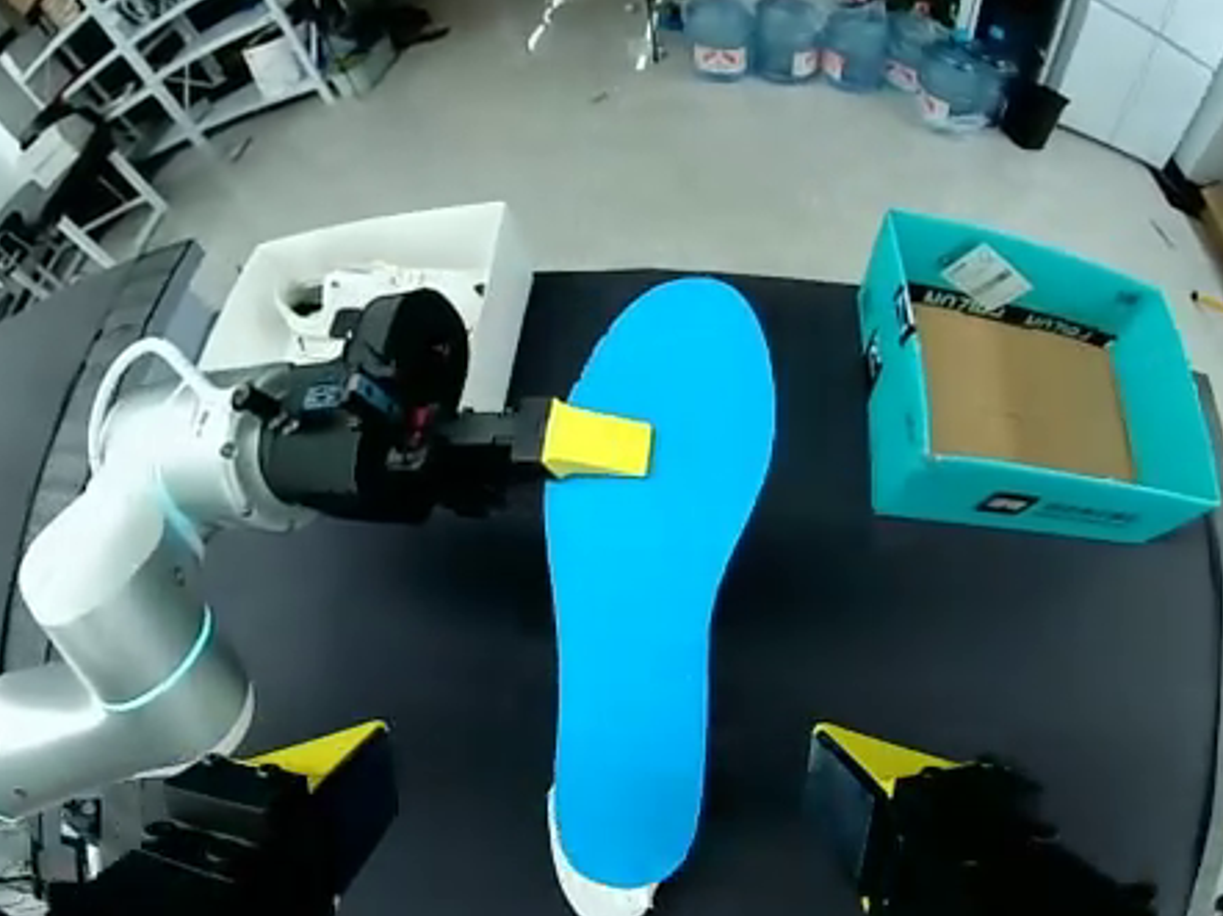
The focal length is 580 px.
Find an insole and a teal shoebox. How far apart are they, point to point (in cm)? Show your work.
Insole: pixel (637, 546), depth ≈ 22.1 cm
Teal shoebox: pixel (1033, 383), depth ≈ 56.0 cm
Difference in the image plane ≈ 55.0 cm
Depth difference = 56.0 - 22.1 = 33.9 cm
Total distance = √(difference in the image plane² + depth difference²) = √(55.0² + 33.9²) = 64.6 cm
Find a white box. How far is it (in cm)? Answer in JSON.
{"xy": [471, 244], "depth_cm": 61.3}
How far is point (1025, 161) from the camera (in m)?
1.591
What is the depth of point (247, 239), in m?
2.022
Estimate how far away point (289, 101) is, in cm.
241.2
